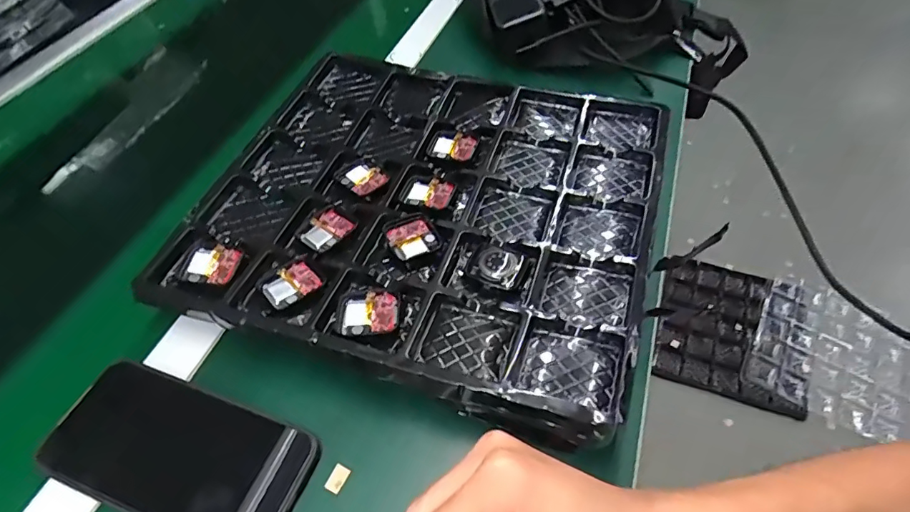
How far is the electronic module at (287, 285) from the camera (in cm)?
36.6
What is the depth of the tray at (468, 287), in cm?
41.7
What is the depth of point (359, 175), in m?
0.440
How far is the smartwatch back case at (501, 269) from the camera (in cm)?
37.2
